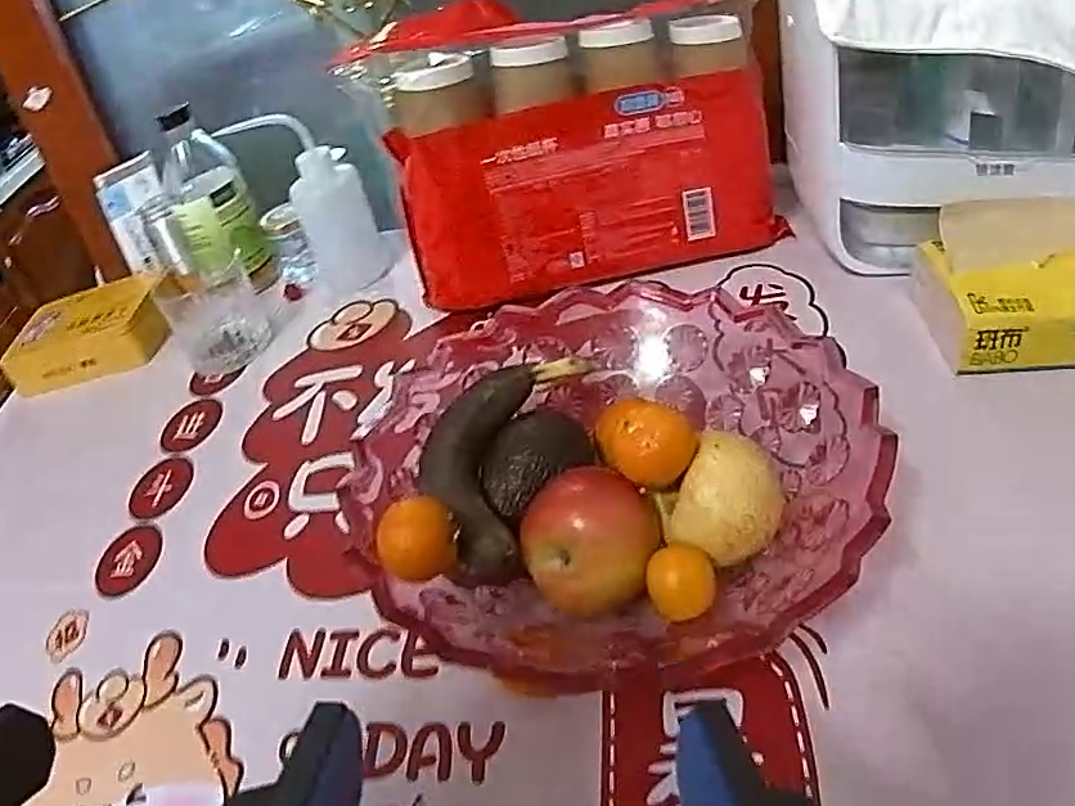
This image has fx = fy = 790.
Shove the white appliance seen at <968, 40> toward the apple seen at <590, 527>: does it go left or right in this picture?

left

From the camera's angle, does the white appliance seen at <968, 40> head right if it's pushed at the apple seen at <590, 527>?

no

